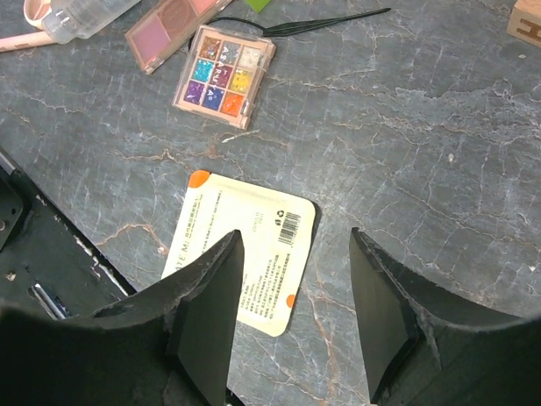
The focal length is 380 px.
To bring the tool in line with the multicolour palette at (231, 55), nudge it left.
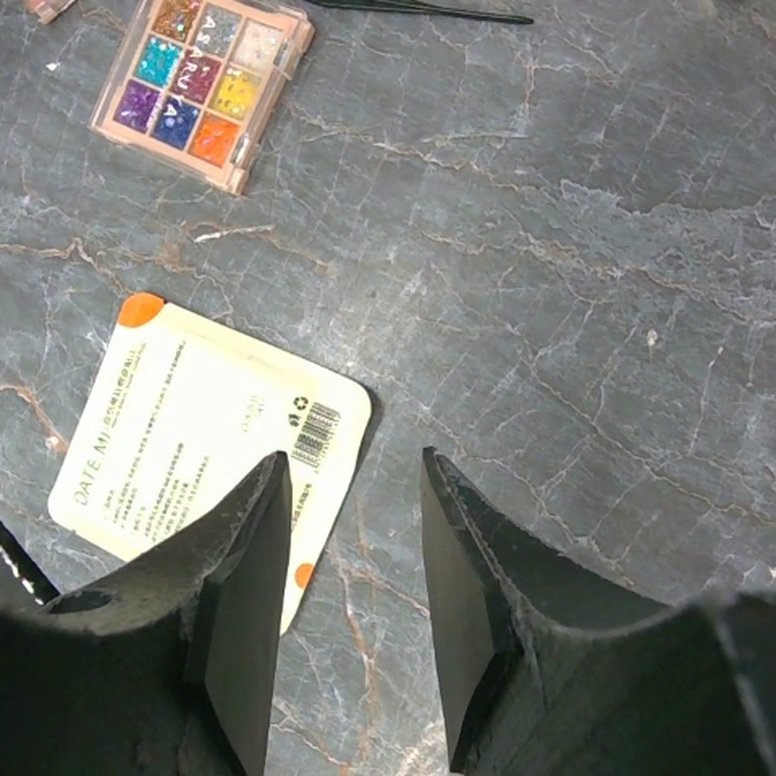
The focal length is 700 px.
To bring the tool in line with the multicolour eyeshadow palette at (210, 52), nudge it left.
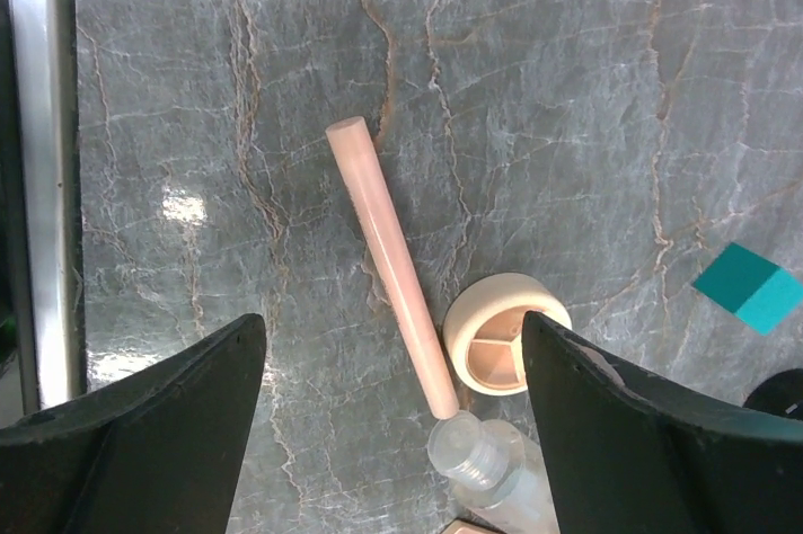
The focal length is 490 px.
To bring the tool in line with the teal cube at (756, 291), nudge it right.
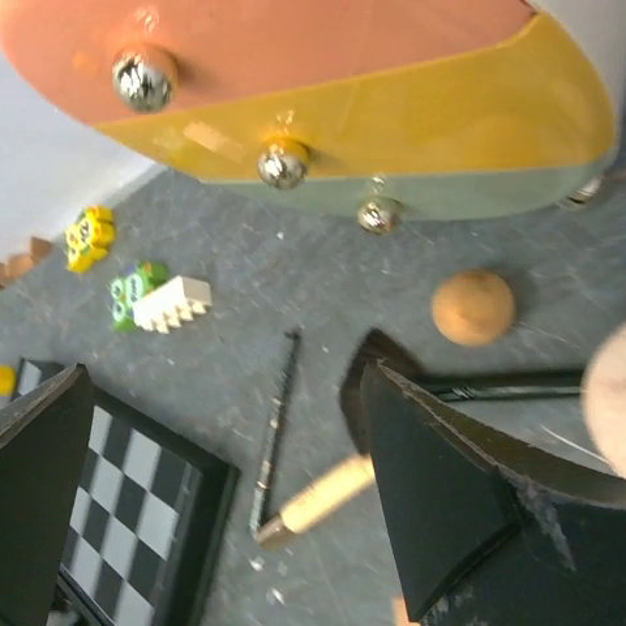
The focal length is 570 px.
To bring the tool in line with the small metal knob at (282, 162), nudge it right.
